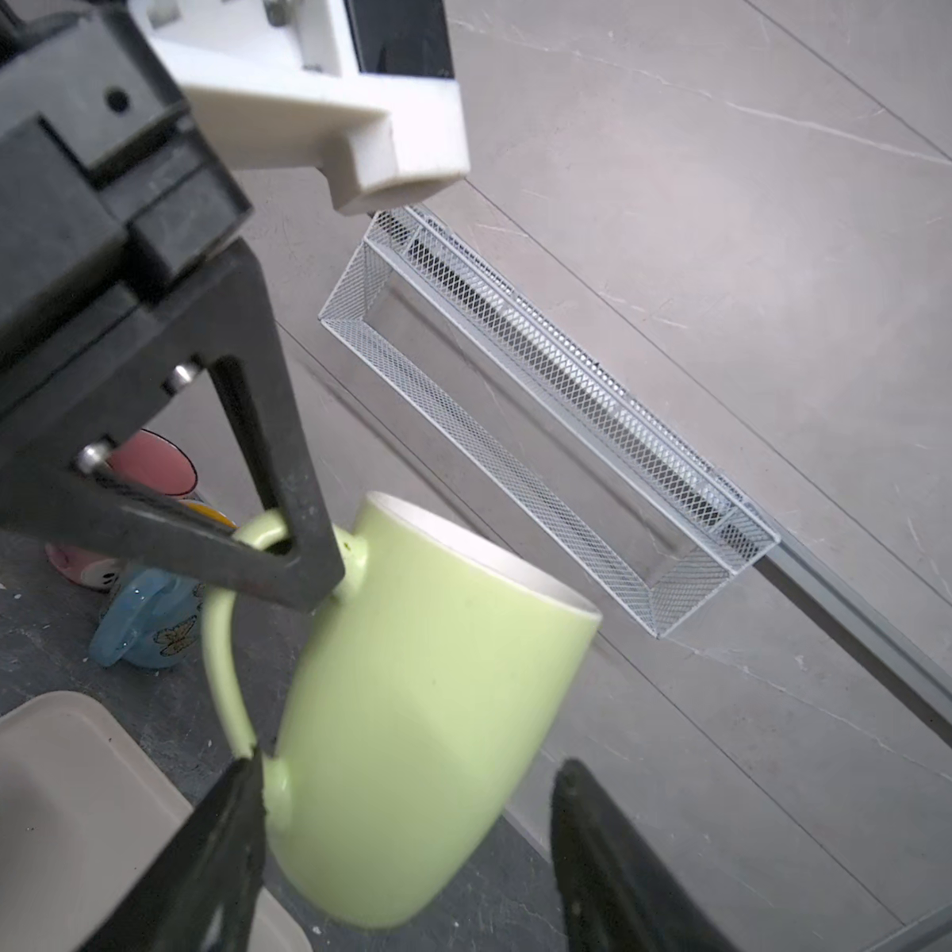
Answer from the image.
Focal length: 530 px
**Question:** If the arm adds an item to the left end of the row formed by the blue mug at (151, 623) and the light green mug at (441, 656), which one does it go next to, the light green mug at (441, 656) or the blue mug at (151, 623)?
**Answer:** the blue mug

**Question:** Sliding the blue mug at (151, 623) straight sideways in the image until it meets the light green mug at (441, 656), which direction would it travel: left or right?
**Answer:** right

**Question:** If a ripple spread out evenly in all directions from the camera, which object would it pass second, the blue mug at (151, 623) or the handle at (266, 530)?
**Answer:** the blue mug

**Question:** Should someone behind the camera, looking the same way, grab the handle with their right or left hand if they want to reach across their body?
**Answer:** right

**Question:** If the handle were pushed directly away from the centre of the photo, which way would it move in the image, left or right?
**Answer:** left

